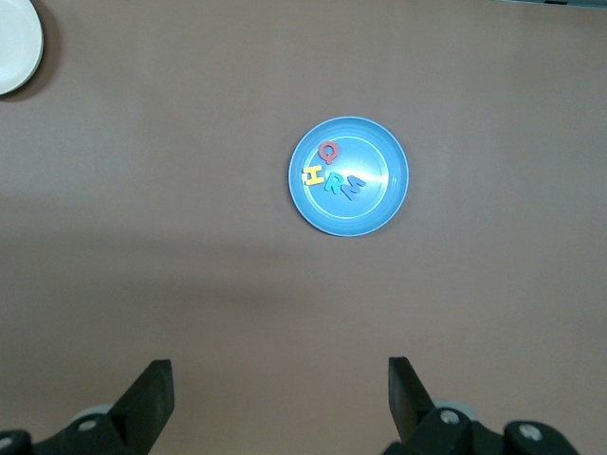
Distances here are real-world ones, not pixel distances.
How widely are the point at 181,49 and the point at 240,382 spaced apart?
0.590 meters

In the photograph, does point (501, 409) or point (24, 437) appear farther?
point (501, 409)

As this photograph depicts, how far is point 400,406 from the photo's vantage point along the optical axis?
0.429ft

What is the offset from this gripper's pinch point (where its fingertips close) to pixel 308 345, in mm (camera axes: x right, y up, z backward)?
(16, -147, -486)

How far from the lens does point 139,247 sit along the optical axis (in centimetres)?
64.5

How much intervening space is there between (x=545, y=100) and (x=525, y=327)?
0.390m

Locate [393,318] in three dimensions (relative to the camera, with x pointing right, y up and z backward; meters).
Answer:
(0.153, -0.158, -0.643)

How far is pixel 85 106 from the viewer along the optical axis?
62.9 cm

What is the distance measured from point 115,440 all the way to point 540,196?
0.702m

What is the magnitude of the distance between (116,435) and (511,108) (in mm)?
700

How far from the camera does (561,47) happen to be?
604 millimetres

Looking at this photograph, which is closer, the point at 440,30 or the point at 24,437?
the point at 24,437

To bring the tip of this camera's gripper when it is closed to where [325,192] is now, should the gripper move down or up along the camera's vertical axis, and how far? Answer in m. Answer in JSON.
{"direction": "up", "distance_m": 0.121}

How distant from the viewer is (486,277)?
63.5cm

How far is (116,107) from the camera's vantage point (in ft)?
2.061

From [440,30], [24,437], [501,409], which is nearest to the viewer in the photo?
[24,437]

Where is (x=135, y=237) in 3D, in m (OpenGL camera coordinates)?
(-0.300, -0.015, -0.644)

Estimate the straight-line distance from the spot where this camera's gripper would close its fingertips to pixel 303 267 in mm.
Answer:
477

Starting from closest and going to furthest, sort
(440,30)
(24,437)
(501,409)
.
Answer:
(24,437) → (440,30) → (501,409)

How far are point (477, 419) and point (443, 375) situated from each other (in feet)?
0.337

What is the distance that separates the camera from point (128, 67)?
2.043 feet

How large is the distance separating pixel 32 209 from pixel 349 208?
55.9 cm

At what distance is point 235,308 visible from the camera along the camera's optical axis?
649 mm

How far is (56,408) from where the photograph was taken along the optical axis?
2.195 ft

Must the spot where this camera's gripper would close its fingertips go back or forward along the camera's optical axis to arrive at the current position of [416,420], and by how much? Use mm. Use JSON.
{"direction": "back", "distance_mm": 50}

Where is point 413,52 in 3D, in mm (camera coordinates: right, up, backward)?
(180, 296, -611)

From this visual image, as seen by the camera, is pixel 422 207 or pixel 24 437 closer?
pixel 24 437
